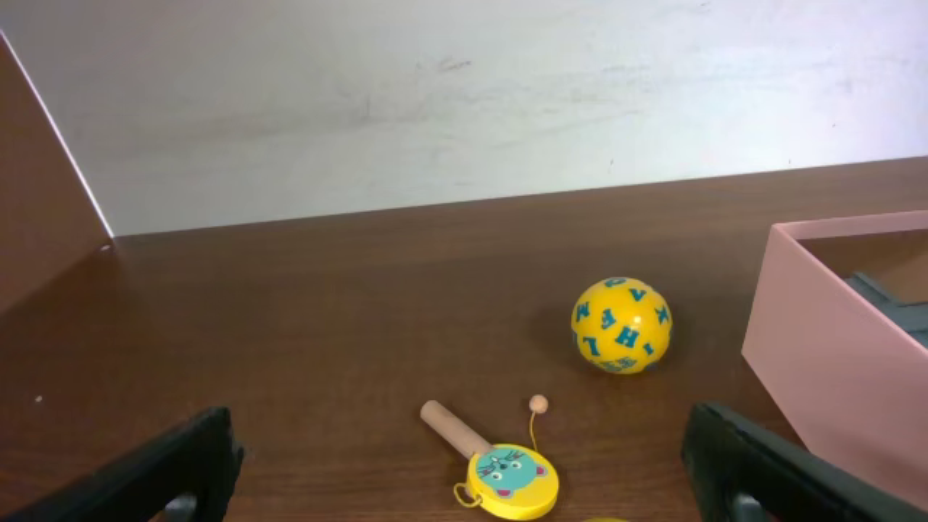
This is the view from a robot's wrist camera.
(1) From the tips of the fingers, how far is it to the yellow ball?
Solution: Around 24.2 centimetres to the yellow ball.
